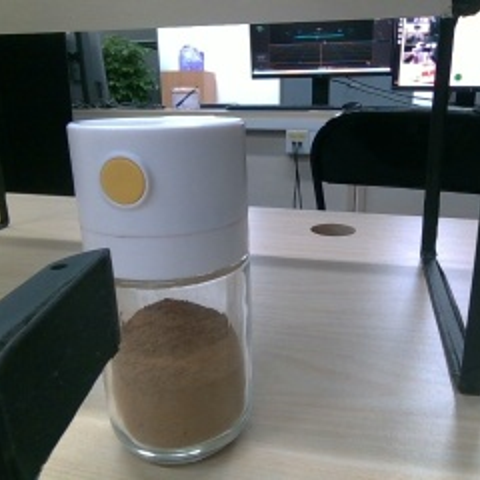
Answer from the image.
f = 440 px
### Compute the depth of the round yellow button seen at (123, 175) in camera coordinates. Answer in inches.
approx. 5.0 inches

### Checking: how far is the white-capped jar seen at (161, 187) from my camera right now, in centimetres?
approx. 13.0 centimetres

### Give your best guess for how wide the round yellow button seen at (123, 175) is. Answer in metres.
approx. 0.014 metres

